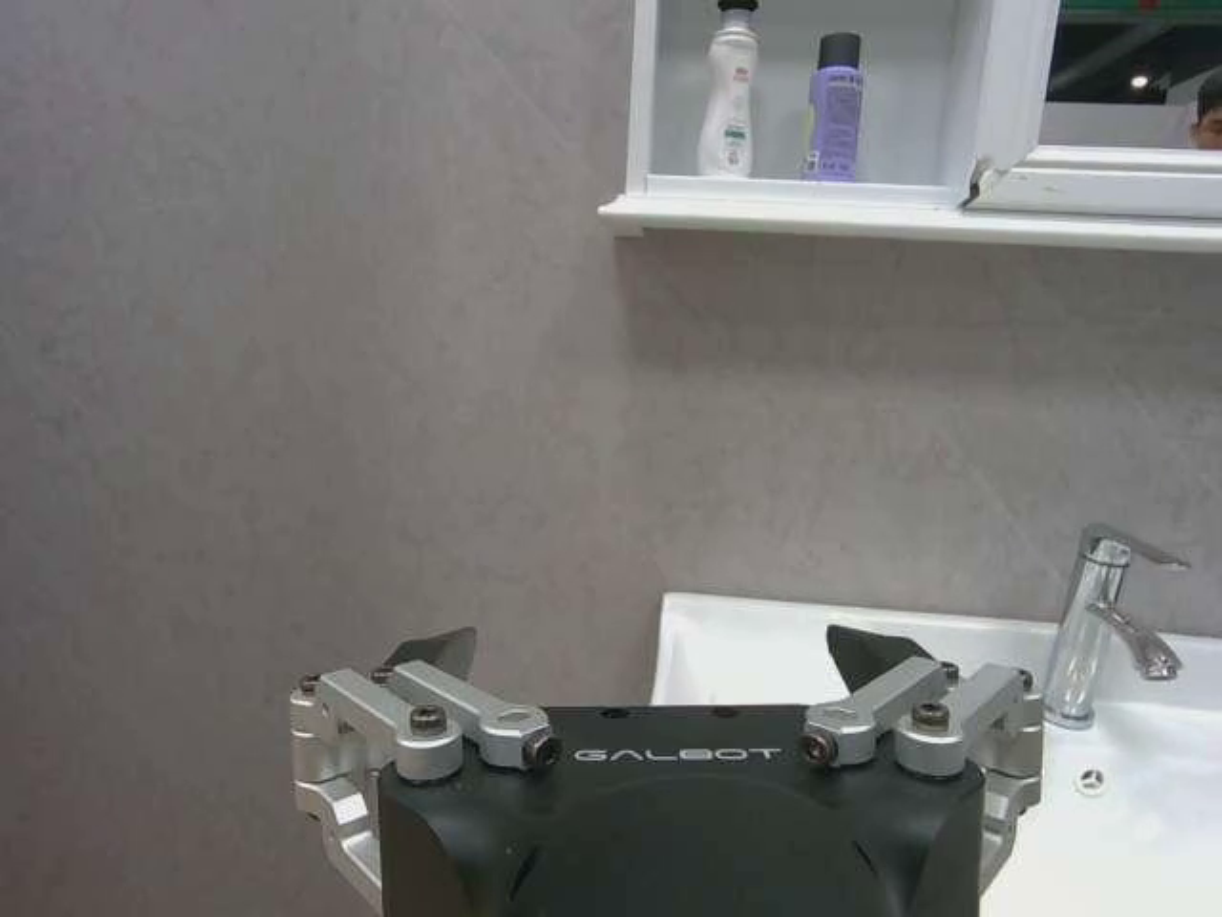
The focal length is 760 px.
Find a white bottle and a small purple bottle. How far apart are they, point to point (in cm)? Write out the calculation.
White bottle: pixel (722, 153), depth ≈ 64.0 cm
Small purple bottle: pixel (837, 85), depth ≈ 62.0 cm
Difference across the image ≈ 10.5 cm
Depth difference = 64.0 - 62.0 = 2.0 cm
Total distance = √(difference across the image² + depth difference²) = √(10.5² + 2.0²) = 10.7 cm
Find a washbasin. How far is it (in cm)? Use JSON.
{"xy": [1121, 839], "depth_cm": 66.0}
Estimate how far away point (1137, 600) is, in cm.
75.4
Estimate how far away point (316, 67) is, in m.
0.726
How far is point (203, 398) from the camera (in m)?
0.809
